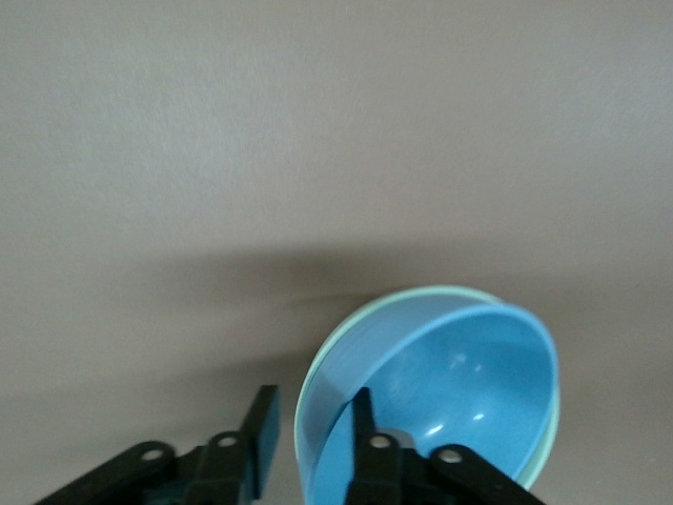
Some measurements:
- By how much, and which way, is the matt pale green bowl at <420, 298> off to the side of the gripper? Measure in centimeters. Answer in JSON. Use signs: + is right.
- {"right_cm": 5.6}
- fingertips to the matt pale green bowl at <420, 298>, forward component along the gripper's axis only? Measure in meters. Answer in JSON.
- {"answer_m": 0.072}
